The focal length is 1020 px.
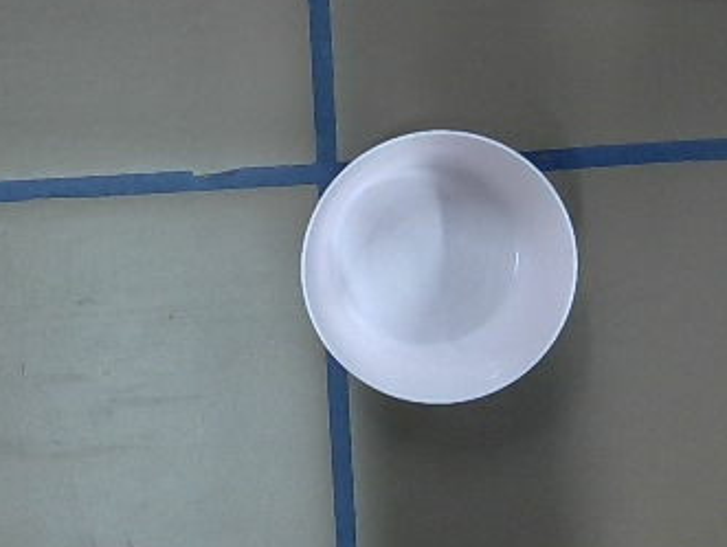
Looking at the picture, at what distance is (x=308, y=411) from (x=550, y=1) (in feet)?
0.735

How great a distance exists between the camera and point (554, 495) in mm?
506

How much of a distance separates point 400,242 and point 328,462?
0.370 feet

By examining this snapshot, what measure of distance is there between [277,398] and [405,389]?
68mm

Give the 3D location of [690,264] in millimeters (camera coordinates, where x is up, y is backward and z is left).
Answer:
(5, -493, -154)

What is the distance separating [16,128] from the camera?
1.528 ft

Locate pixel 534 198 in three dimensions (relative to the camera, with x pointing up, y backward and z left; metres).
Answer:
(0.033, -0.455, -0.075)

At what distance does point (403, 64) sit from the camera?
47.1 centimetres

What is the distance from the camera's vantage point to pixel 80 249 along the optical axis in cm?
47.6

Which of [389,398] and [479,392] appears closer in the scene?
[479,392]

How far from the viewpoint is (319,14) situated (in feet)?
1.527

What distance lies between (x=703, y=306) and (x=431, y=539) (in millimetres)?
172

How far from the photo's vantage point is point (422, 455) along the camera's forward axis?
0.500 m

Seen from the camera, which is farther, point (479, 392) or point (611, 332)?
point (611, 332)

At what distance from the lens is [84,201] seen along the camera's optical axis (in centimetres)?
47.3

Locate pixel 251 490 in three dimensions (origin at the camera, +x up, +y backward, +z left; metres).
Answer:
(-0.106, -0.498, 0.055)

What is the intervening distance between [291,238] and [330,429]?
0.095m

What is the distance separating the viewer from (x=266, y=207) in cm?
47.8

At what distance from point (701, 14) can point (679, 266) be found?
0.118 metres

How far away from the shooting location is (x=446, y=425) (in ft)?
1.635
